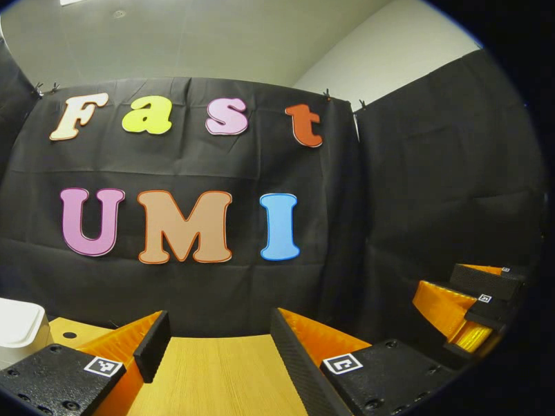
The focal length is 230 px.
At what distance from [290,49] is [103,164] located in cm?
175.0

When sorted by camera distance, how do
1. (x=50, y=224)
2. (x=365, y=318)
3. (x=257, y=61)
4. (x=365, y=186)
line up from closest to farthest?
1. (x=50, y=224)
2. (x=365, y=318)
3. (x=365, y=186)
4. (x=257, y=61)

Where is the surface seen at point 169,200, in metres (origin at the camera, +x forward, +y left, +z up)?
(0.718, 0.385, 0.030)

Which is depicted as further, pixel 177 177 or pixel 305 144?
pixel 305 144

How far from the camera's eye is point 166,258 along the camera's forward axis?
2.289ft

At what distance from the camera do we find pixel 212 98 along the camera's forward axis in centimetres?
82.1

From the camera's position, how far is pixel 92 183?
2.048ft

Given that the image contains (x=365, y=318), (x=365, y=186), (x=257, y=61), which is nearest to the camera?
(x=365, y=318)

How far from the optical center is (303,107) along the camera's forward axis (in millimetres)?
938

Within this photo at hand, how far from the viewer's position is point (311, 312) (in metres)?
0.84

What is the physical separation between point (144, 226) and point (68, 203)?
36.7 cm

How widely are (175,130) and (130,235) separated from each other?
20.09 inches

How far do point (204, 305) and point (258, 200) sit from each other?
19.87 inches

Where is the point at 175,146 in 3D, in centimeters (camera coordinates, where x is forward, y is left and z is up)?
(75.3, 38.4, 27.9)

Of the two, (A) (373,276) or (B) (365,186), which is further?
(B) (365,186)

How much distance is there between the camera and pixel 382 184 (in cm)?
88.3

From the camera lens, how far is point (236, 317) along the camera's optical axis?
30.09 inches

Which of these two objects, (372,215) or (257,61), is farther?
(257,61)

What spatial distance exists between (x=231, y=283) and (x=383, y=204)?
0.71m

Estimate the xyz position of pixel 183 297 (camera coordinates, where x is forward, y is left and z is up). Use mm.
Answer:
(707, 334, -391)

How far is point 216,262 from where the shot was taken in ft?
2.48

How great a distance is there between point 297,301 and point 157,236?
62.8cm

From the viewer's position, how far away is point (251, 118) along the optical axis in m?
0.85
